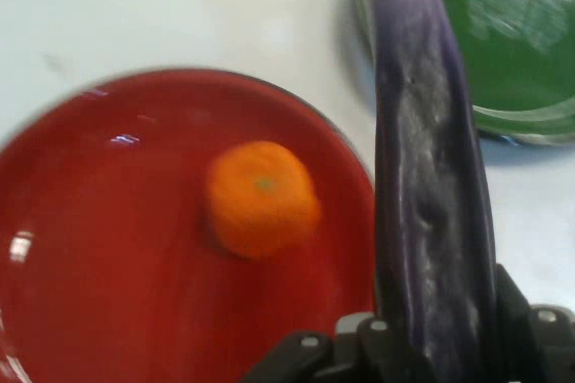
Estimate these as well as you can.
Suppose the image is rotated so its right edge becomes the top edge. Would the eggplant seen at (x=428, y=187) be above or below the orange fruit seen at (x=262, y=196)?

Above.

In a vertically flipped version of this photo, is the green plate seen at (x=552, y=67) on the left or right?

Right.

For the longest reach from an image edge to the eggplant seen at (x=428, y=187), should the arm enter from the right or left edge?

Left.

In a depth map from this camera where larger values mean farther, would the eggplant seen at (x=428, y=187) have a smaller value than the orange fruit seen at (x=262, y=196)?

Yes.

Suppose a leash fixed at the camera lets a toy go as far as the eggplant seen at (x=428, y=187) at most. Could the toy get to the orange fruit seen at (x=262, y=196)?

No.

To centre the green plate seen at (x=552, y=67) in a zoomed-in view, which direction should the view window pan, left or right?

Right.

